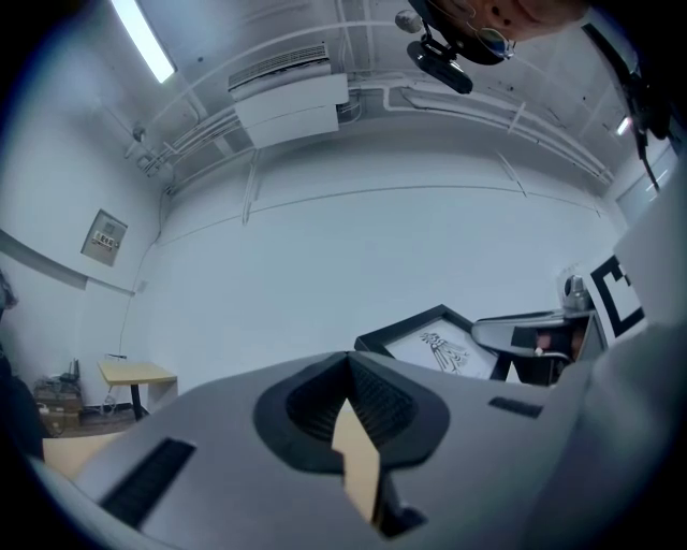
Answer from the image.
Of the surface at (448, 266) and the surface at (280, 133), the one nearer the lens is the surface at (448, 266).
The direct distance between the surface at (427, 234) and the surface at (346, 249) works out to 47.7 centimetres.
The Euclidean distance from the surface at (482, 281) to the surface at (448, 266) measures 22.2 centimetres.
The Euclidean distance from the surface at (280, 133) to the surface at (467, 256) measures 161.6 centimetres.
The image puts the surface at (346, 249) at a depth of 88.1 centimetres.
Looking at the surface at (286, 163) and the surface at (427, 234), what sits nearer the lens is the surface at (427, 234).
Along the camera's viewing axis, the surface at (482, 281) is 73.0 centimetres out.
The image puts the surface at (467, 256) at a depth of 78.6 centimetres.
